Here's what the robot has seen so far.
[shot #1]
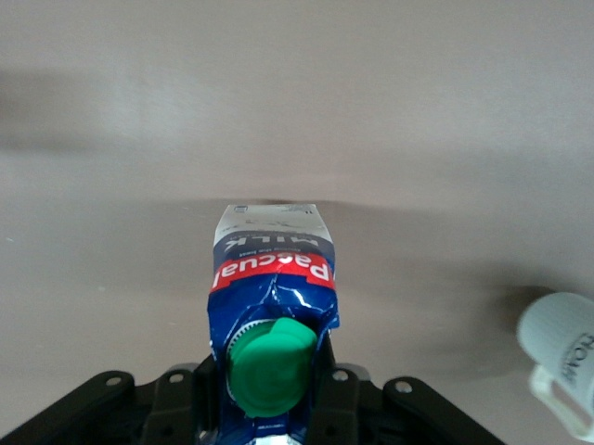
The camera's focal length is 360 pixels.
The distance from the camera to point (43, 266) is 15.1 in.
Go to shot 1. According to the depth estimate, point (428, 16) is 12.3 in from the camera.
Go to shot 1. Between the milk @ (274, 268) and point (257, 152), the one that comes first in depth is the milk @ (274, 268).
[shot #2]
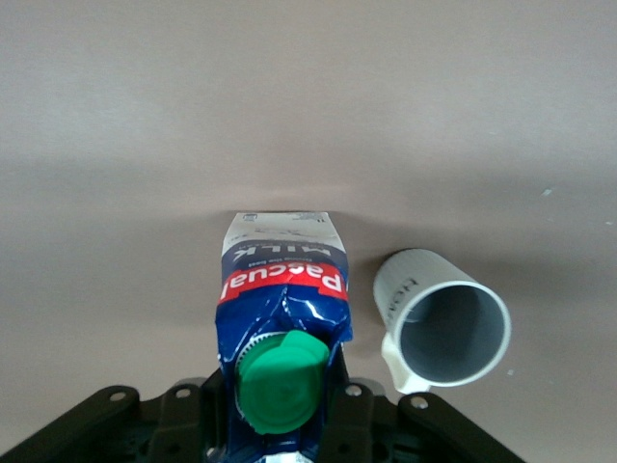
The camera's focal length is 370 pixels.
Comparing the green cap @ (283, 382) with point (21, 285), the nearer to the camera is the green cap @ (283, 382).
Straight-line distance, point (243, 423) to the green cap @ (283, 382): 0.8 in.
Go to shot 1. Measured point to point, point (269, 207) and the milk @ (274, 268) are 4.2 in apart.
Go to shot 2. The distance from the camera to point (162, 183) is 12.8 in.
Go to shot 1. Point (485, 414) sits 15.9 in from the camera.
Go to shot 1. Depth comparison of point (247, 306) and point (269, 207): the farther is point (269, 207).
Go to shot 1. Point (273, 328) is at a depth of 5.0 in.
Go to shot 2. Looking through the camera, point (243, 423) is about 4.9 in away.
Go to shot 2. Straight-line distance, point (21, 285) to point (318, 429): 13.7 in.
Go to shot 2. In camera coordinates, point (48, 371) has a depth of 14.2 in.
